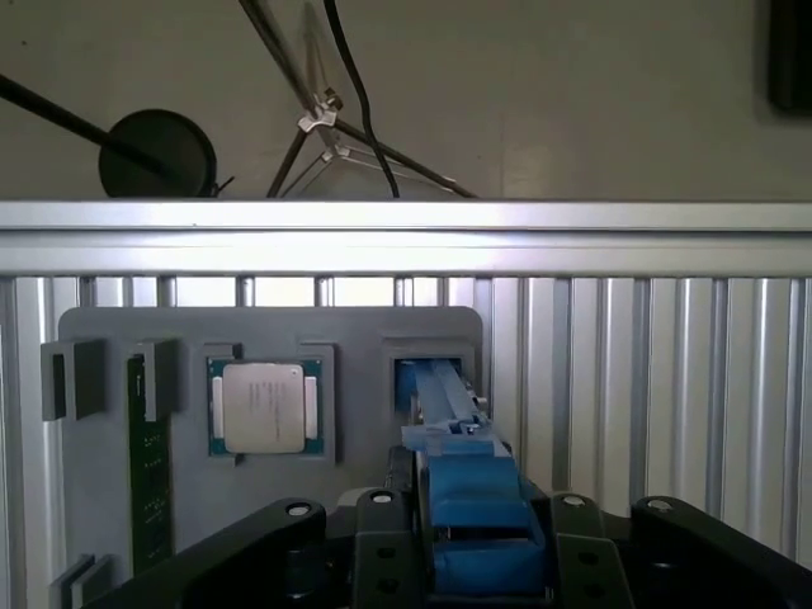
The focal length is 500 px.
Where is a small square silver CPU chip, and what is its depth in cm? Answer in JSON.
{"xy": [263, 393], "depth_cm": 23.6}
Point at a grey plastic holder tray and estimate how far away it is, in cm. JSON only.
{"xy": [357, 343], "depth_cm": 24.5}
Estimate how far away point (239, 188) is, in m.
1.017
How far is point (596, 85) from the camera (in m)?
1.068
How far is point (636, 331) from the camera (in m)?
0.261
